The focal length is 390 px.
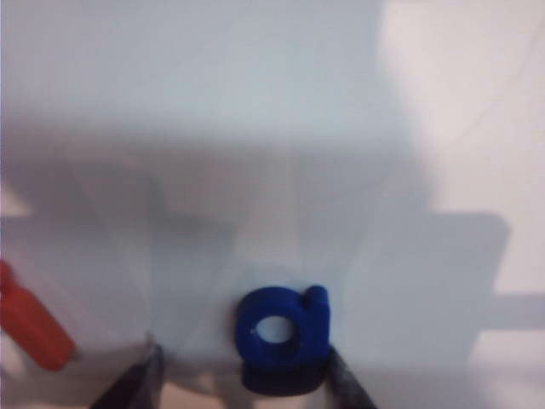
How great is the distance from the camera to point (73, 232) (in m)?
0.081

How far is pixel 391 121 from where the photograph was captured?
2.85 inches

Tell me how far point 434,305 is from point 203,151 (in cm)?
6.5

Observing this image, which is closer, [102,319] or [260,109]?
[260,109]

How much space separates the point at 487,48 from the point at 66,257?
0.092 m

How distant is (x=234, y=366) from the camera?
0.330ft

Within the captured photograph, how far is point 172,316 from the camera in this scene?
0.093m

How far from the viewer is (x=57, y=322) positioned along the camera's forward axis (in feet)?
0.304

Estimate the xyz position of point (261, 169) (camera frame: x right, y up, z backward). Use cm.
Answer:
(-0.3, 0.7, -7.6)

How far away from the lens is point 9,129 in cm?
7.1

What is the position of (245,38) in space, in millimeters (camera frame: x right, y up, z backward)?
(-5, 28, -65)

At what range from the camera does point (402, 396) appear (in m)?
0.108

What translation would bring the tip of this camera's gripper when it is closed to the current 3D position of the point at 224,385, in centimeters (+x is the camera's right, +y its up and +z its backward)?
(-0.5, -1.1, -0.8)

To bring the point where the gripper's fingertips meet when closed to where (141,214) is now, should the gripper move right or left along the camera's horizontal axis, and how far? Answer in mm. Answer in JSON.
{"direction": "left", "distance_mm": 19}

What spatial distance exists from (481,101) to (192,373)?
9.2 cm

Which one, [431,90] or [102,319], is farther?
[102,319]

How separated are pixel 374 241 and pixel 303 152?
26 millimetres

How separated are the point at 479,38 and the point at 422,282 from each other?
52 mm

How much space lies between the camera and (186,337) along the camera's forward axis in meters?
0.096

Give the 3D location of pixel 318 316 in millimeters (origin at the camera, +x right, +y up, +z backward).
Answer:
(9, -26, -88)

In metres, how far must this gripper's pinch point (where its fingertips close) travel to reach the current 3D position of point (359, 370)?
0.032

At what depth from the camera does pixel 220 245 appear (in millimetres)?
84

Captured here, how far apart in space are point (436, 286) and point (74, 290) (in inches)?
3.27

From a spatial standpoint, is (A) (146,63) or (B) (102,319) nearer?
(A) (146,63)
